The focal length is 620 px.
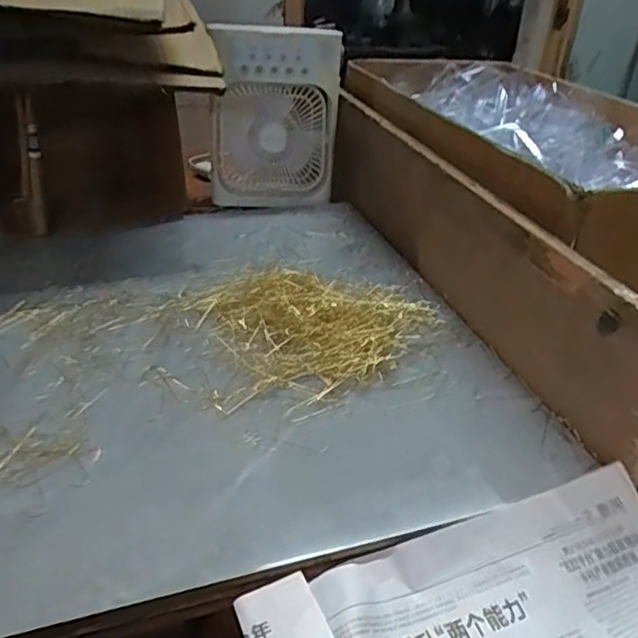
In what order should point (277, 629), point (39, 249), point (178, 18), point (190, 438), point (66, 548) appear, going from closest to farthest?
point (277, 629), point (66, 548), point (190, 438), point (178, 18), point (39, 249)

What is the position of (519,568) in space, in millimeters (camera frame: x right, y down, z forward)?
(146, 181, 448)

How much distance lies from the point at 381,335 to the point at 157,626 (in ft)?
1.077

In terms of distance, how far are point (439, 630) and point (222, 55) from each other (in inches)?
31.48

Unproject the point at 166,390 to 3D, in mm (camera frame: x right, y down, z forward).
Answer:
(-142, 67, 575)

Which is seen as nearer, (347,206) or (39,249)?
(39,249)

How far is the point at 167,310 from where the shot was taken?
2.241ft

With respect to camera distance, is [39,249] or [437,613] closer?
[437,613]

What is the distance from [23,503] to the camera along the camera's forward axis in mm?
453

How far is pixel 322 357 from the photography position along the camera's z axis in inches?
23.54

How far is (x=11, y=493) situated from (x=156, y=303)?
11.17 inches

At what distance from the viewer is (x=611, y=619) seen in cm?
42.4

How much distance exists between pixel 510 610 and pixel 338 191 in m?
0.701

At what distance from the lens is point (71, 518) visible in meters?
0.447

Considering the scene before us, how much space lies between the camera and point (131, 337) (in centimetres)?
64.1

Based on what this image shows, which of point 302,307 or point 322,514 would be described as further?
point 302,307

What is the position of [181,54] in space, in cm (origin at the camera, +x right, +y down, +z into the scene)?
(-16.9, -32.5, 75.9)

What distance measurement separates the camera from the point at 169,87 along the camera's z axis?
72.7 cm

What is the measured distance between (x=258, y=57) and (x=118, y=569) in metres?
0.698

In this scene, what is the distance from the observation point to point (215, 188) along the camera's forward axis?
3.228 ft

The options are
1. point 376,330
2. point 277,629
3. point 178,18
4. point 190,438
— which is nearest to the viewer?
point 277,629

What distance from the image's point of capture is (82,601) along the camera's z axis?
38.6 cm

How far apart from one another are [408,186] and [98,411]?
18.06 inches
